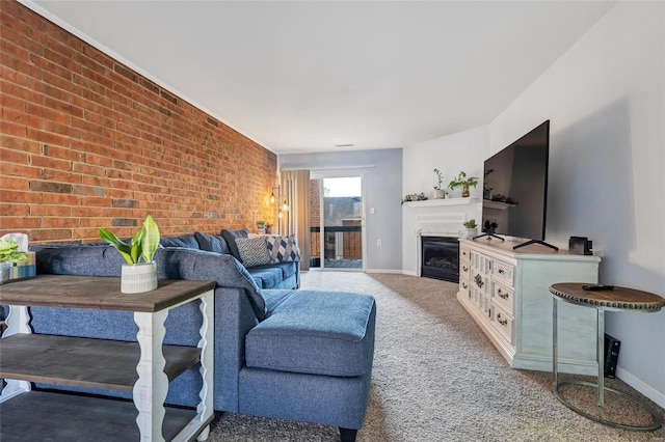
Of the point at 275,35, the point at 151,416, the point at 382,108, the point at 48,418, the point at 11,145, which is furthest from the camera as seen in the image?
the point at 382,108

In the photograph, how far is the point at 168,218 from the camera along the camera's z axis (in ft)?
8.91

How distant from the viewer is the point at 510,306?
194 cm

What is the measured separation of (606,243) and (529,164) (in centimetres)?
72

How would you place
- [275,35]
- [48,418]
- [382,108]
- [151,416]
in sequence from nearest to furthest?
[151,416]
[48,418]
[275,35]
[382,108]

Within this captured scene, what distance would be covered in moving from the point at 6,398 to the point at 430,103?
384cm

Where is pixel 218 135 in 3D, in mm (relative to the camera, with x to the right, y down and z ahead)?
(-1423, -1072, 3535)

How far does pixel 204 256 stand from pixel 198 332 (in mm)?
341

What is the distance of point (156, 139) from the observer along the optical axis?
8.33ft

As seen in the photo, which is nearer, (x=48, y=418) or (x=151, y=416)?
(x=151, y=416)

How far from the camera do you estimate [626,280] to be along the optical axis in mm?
1665

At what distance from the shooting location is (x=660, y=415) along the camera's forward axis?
138 cm

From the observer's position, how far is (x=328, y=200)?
5.46 m

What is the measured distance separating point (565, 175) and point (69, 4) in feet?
11.6

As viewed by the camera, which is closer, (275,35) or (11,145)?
(11,145)

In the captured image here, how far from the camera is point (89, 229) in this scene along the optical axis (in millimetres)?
1960

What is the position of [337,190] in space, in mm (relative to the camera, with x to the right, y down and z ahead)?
(90, -587, 5418)

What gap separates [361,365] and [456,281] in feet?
11.4

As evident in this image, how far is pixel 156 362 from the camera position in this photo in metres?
0.97

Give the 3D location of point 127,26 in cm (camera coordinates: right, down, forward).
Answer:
(-134, -127, 185)

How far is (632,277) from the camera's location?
1.63 meters

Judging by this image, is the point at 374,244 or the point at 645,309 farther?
the point at 374,244

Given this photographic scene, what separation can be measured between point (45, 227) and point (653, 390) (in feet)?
11.6
